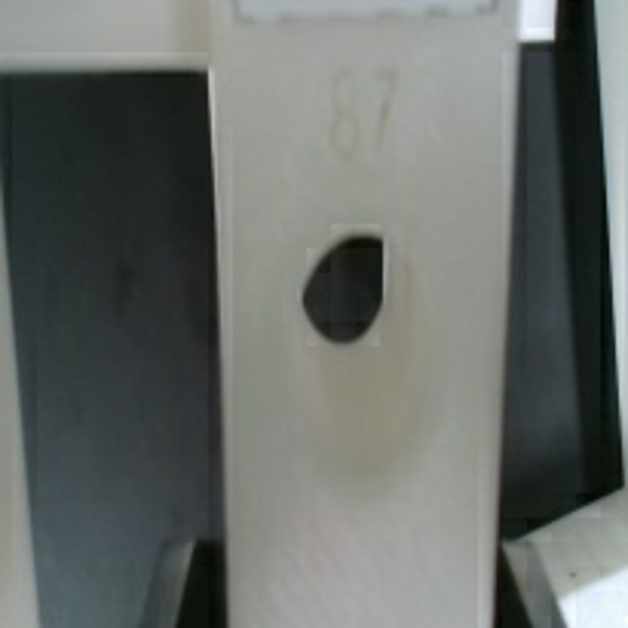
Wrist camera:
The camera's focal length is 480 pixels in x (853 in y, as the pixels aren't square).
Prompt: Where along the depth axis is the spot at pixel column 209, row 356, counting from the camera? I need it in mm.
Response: 213 millimetres

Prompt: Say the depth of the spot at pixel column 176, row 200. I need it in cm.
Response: 20.2 centimetres

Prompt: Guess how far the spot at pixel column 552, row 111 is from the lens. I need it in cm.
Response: 20.2 centimetres

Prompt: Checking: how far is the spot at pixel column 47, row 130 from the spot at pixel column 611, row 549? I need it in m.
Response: 0.257 metres

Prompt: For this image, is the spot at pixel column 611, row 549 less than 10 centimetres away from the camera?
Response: no

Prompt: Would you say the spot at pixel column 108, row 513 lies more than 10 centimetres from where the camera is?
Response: yes

